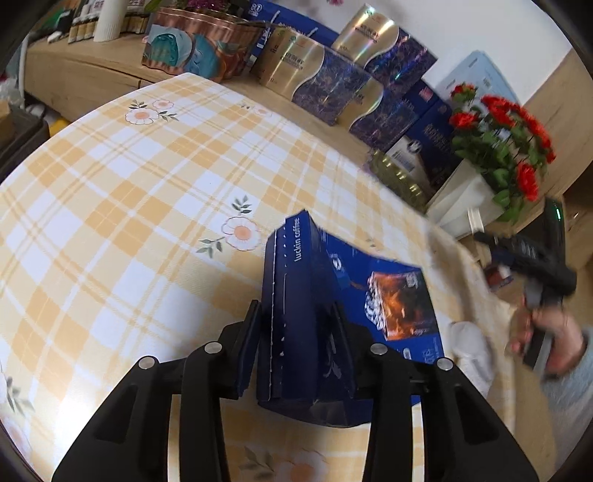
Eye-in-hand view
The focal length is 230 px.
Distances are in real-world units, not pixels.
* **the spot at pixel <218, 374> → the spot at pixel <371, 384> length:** 5.0 cm.
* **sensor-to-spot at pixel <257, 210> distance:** 18.9 cm.
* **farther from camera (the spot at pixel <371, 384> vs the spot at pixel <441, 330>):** The spot at pixel <441, 330>.
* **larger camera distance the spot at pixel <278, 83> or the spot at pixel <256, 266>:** The spot at pixel <278, 83>.
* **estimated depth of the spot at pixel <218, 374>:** 6.5 cm.
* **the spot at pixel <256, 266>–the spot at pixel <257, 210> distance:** 5.3 cm.
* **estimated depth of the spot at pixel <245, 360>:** 7.4 cm.
